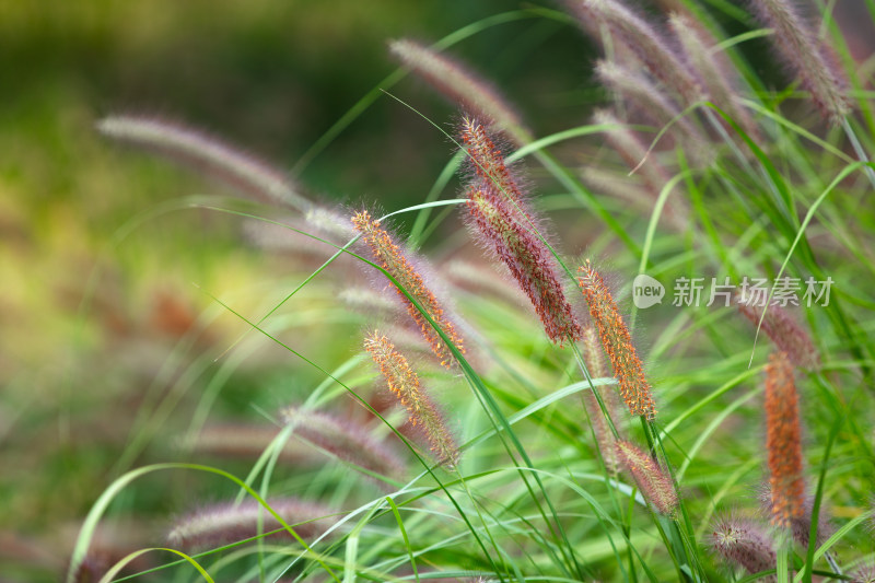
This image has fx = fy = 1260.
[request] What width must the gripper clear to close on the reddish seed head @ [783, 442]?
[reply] 0.7 inches.
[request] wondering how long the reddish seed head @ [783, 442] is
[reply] 3.4 inches.
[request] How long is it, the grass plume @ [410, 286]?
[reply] 3.5 inches.
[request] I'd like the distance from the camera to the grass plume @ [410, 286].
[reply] 25.1 inches.
